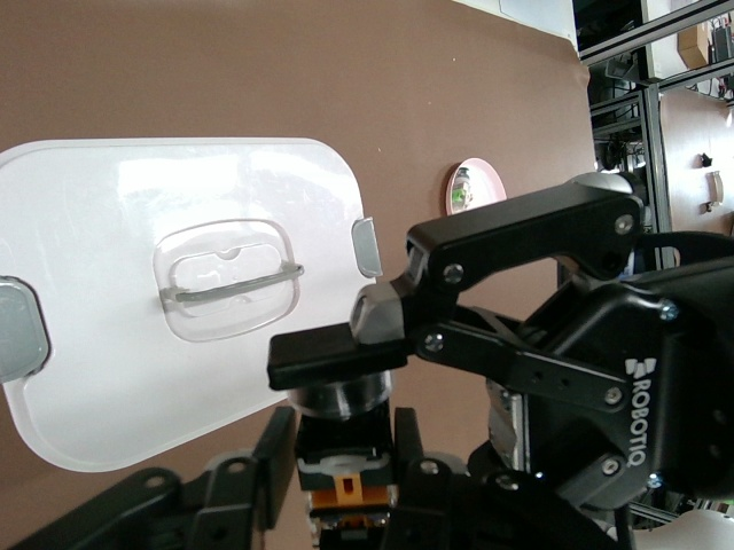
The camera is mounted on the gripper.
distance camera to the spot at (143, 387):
12.9 inches
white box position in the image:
(138, 229)
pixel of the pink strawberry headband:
pink strawberry headband not visible
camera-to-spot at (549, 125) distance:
42.5 inches
